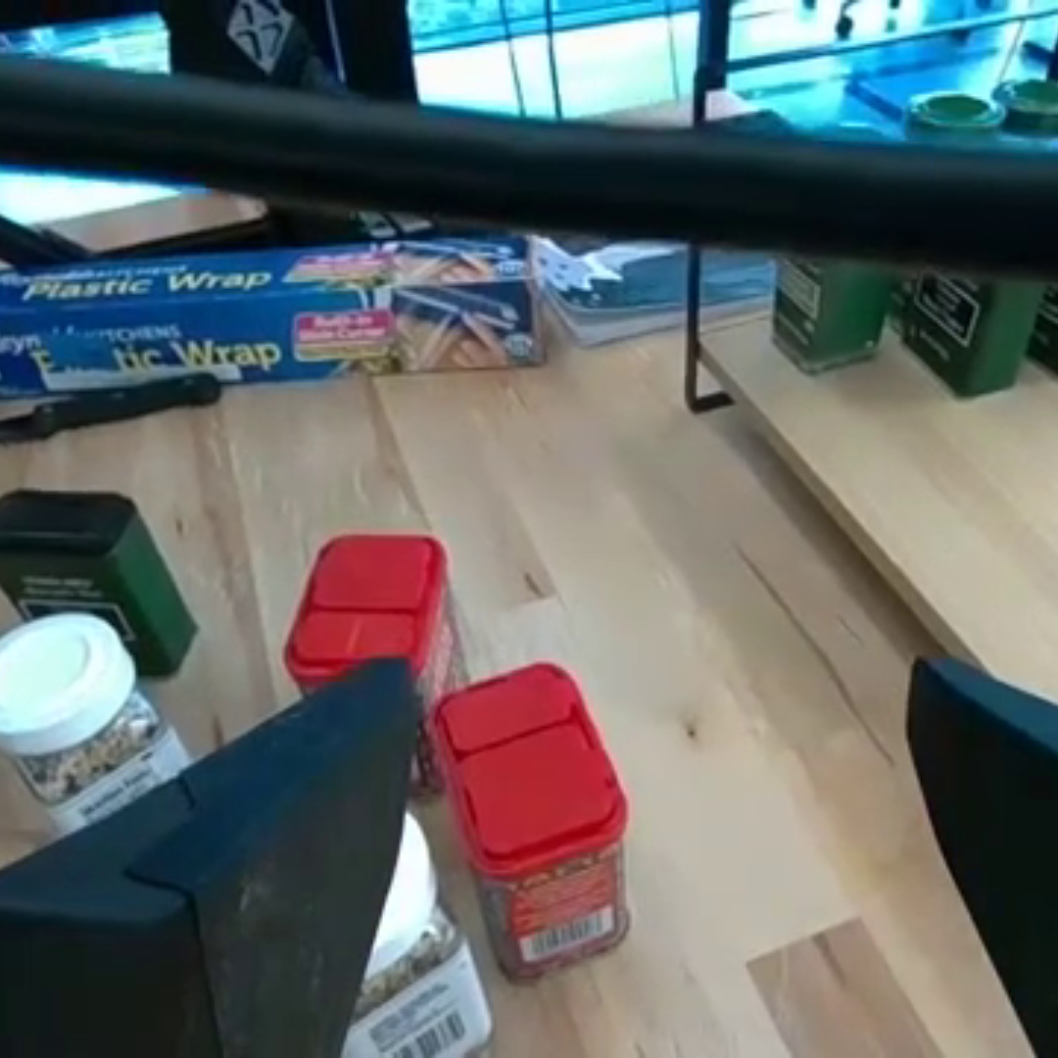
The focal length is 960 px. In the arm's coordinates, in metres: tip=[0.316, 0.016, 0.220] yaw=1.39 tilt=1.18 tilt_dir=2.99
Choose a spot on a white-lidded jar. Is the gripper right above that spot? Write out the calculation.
White-lidded jar: pixel (60, 706)
Spot straight below the gripper: below the image
Gap right in the image ≈ -0.165 m
Gap up in the image ≈ 0.097 m
Image right, in the arm's axes = (cos(yaw), sin(yaw)) = (cos(1.39), sin(1.39)) = (0.180, 0.984)
Image up, in the arm's axes = (-sin(yaw), cos(yaw)) = (-0.984, 0.180)
Move = gap right * image right + gap up * image up = -0.165 * (0.180, 0.984) + 0.097 * (-0.984, 0.180) = (-0.125, -0.145) m
New position = tip + move = (0.316, 0.016) + (-0.125, -0.145) = (0.191, -0.129) m
Length of the move = sqrt((-0.125)^2 + (-0.145)^2) = 0.191 m
Lined up (within 0.02 m)? 0.191 >= 0.02, so no
